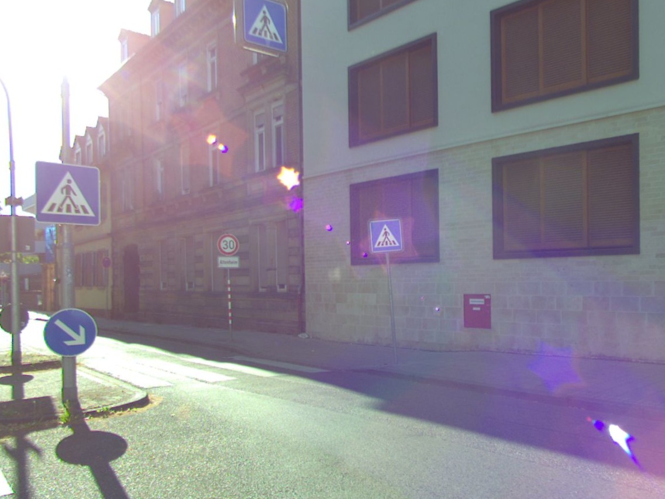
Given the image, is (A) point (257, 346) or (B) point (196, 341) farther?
(B) point (196, 341)

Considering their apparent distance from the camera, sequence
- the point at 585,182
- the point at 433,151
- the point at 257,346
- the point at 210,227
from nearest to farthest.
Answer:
the point at 585,182 → the point at 433,151 → the point at 257,346 → the point at 210,227

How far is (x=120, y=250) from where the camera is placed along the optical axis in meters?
30.6

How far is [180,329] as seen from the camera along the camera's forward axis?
2160cm

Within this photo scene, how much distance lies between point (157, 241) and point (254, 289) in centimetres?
908

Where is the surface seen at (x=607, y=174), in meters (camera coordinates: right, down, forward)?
(5.10, -1.35, 10.40)

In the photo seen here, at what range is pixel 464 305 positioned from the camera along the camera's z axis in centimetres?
1249

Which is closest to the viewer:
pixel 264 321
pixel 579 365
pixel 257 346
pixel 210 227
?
pixel 579 365

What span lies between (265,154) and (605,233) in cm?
1136

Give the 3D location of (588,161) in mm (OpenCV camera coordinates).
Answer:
(4842, -1627, 10650)

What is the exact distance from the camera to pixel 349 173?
50.7ft

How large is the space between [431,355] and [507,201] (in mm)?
3478

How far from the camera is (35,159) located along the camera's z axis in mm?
7708

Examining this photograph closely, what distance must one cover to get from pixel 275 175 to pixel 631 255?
1122 cm

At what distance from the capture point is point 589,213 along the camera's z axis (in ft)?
34.8

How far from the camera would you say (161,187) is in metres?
27.0

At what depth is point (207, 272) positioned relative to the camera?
74.2 ft

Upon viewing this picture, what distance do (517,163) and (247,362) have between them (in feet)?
22.5

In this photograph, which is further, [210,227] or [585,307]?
[210,227]

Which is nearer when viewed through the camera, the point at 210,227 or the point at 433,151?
the point at 433,151

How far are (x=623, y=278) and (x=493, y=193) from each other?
3.21 m

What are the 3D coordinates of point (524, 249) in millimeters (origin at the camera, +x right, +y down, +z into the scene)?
(3843, -5, 11369)

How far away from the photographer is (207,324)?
22175mm
